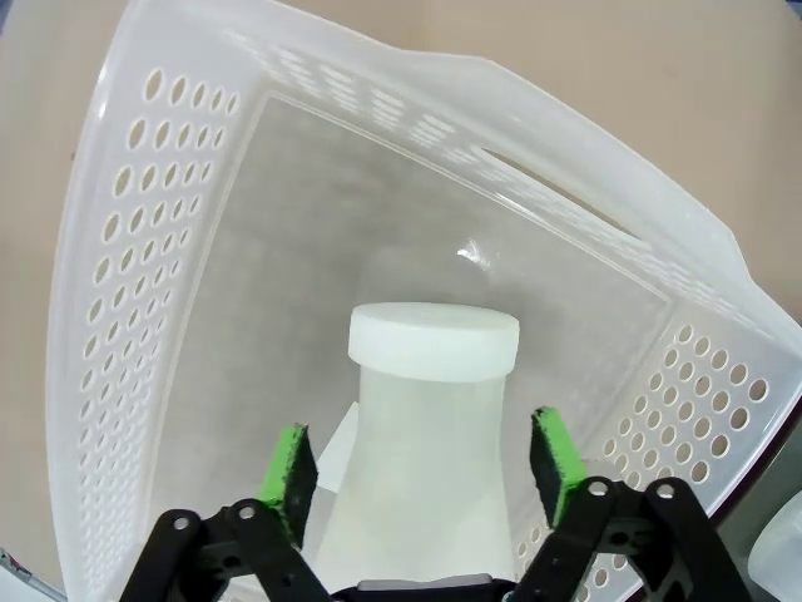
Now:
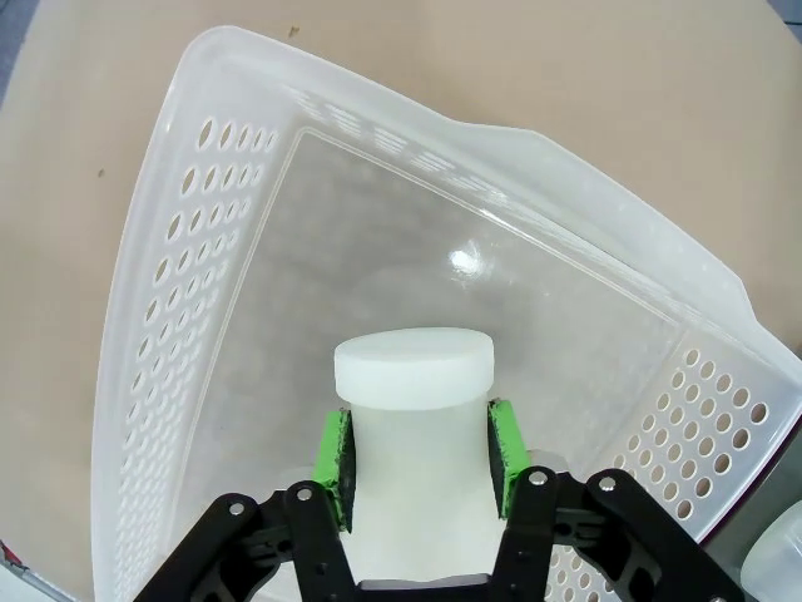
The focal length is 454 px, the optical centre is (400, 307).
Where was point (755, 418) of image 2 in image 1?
[754, 395]
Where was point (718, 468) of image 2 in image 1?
[716, 451]
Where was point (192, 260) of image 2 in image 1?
[147, 221]
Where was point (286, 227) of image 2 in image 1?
[252, 195]
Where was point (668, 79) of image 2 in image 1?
[653, 42]
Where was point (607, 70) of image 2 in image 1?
[587, 31]
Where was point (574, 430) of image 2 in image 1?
[561, 412]
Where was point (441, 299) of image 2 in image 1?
[415, 269]
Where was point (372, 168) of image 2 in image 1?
[341, 132]
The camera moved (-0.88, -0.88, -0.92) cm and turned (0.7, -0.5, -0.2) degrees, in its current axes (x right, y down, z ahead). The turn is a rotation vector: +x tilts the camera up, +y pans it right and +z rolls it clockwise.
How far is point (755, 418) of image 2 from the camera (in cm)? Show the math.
Match in image 1: (754, 395)
Lens distortion: too large to triangulate
Depth ≈ 13.5 cm
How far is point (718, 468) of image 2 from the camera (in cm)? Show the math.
Match in image 1: (716, 451)
Lens distortion: too large to triangulate
Depth ≈ 14.3 cm
